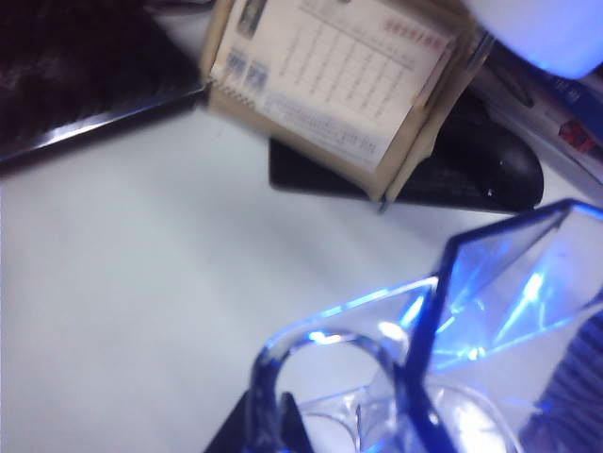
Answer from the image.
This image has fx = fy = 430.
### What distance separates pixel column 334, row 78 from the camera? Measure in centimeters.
32.2 centimeters

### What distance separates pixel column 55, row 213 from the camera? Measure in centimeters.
28.3 centimeters

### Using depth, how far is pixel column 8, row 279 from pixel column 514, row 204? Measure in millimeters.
393 millimeters

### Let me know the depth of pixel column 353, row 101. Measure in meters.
0.323 meters

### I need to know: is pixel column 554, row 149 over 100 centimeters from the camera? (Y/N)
N

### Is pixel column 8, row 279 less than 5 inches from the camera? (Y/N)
N

